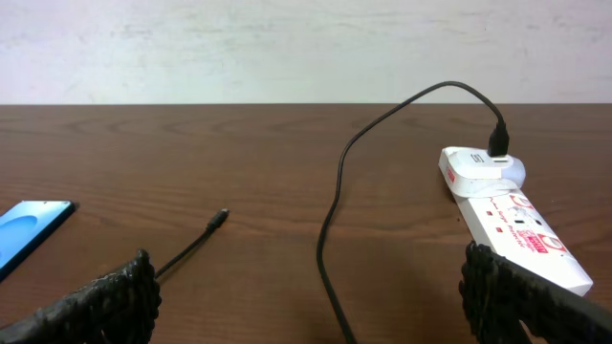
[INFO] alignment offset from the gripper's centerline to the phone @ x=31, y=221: left by 308 millimetres, then down by 124 millimetres
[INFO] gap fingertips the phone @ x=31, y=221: 396 millimetres
